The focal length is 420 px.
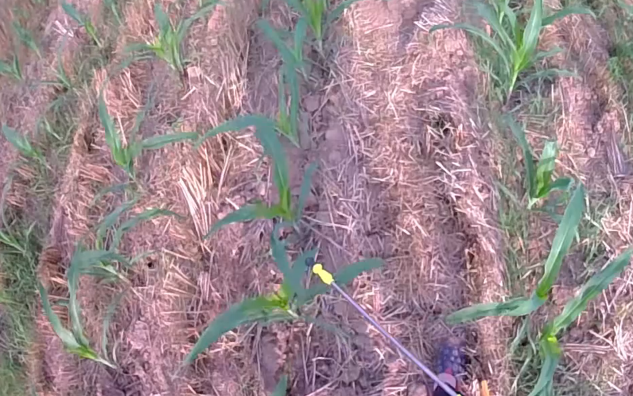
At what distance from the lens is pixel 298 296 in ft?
3.535

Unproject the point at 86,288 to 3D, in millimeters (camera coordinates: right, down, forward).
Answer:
(-943, 295, 1448)

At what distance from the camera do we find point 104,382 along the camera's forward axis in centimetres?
128.5

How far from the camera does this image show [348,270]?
1.311m

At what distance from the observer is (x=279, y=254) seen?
1106mm

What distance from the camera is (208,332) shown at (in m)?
0.964

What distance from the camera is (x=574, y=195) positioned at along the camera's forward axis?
885mm

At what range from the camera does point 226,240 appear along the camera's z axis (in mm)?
1417

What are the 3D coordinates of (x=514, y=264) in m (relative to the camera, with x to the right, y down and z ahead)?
(0.610, 0.195, 1.164)

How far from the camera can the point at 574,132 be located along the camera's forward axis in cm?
129.4

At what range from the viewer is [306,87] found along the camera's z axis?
1.686m

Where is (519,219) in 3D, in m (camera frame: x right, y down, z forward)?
(0.645, 0.054, 1.212)
